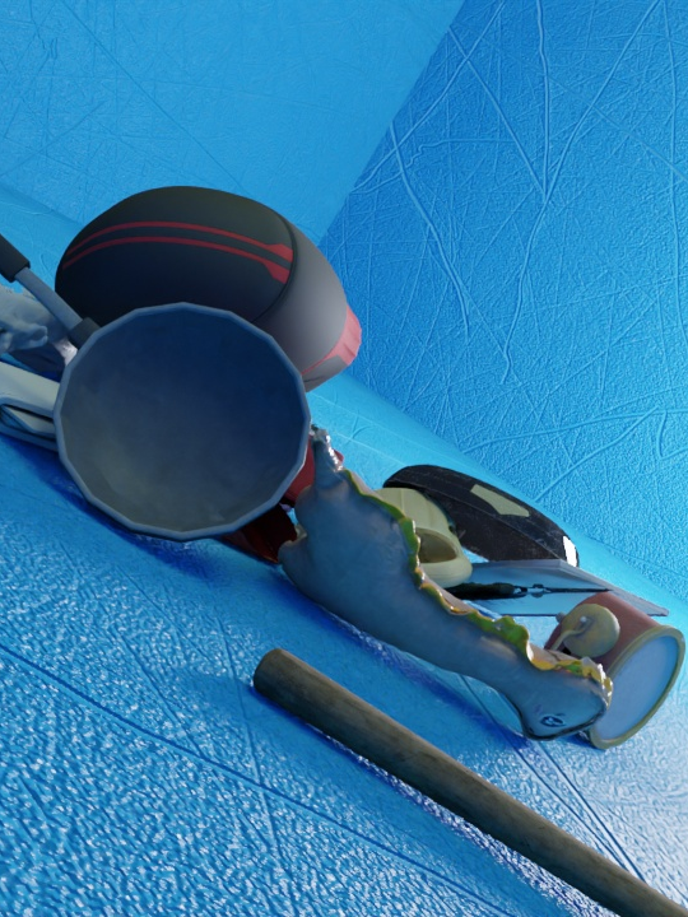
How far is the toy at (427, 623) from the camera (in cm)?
83.5
